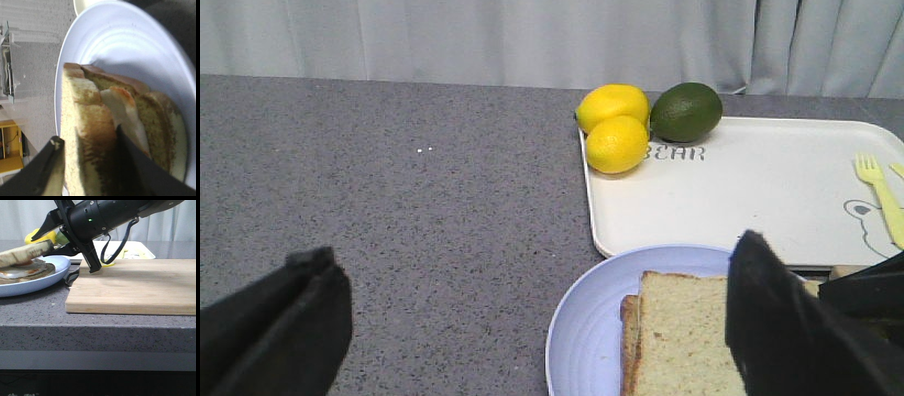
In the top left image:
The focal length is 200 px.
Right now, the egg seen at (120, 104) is 1.5 inches from the gripper tips.
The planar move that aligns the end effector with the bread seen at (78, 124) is 0.2 inches to the left and 0.7 inches up.
